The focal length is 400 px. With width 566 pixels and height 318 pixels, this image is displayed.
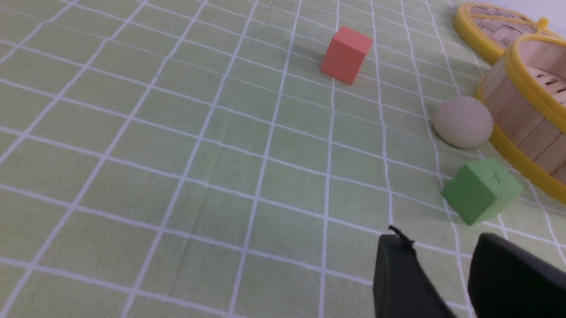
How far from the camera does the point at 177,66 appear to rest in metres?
0.34

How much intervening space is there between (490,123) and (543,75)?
19.1 centimetres

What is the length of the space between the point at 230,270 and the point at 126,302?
5.7 cm

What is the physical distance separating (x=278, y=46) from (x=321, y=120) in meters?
0.12

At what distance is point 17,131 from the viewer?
0.832ft

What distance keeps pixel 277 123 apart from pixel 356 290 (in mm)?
150

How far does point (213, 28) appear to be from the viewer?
0.41m

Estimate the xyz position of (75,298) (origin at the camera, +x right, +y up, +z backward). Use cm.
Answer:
(-10.3, -6.6, -19.6)

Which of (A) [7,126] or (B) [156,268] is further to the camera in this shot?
(A) [7,126]

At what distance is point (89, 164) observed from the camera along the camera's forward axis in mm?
252

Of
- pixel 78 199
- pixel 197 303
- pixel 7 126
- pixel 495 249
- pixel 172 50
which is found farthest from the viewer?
pixel 172 50

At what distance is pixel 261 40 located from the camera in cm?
41.6

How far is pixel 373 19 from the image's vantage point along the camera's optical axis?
541mm

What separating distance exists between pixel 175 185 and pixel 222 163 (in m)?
0.04

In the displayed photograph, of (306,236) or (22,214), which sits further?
(306,236)

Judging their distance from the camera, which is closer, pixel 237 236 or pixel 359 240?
pixel 237 236

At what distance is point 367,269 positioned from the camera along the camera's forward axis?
0.849 feet

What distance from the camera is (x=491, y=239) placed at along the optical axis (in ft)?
0.36

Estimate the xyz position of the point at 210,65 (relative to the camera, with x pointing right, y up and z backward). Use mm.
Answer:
(-68, 89, -361)

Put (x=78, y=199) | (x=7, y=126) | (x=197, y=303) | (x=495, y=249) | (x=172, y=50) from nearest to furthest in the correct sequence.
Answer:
1. (x=495, y=249)
2. (x=197, y=303)
3. (x=78, y=199)
4. (x=7, y=126)
5. (x=172, y=50)

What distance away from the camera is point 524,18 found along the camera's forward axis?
24.59 inches

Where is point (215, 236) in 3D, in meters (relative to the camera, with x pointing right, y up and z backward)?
(-0.043, -0.044, -0.243)

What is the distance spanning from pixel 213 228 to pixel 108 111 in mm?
120
